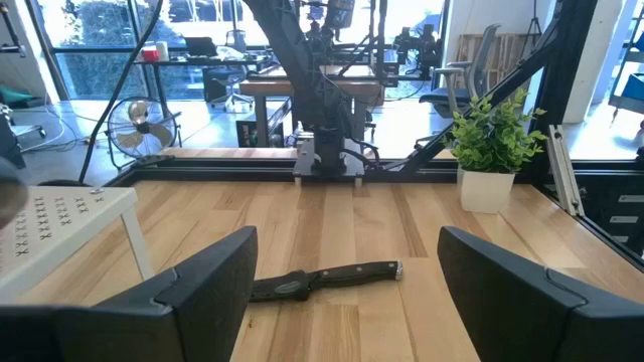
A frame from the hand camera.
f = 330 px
Q1. How far must the fingertips go to be at the black-handled knife @ (292, 286)? [mm] Answer in JSON.
A1. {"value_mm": 238}

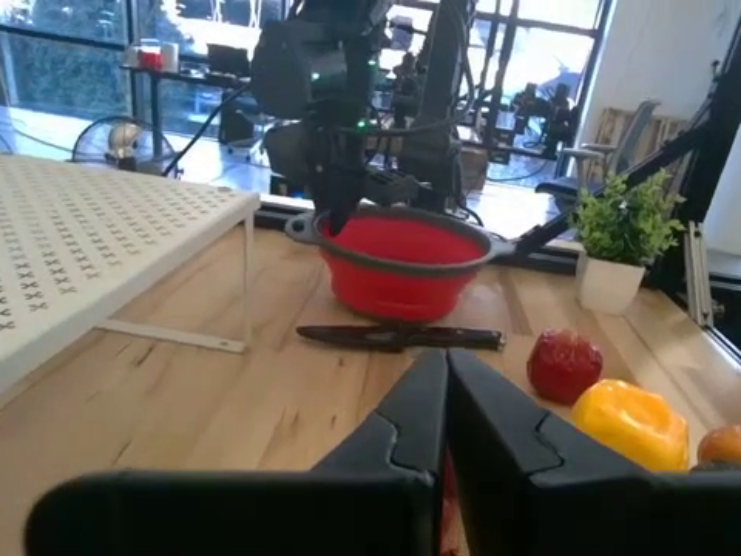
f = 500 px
Q2. How far must the fingertips go to be at the black-handled knife @ (383, 339)? [mm] Answer in JSON.
A2. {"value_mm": 347}

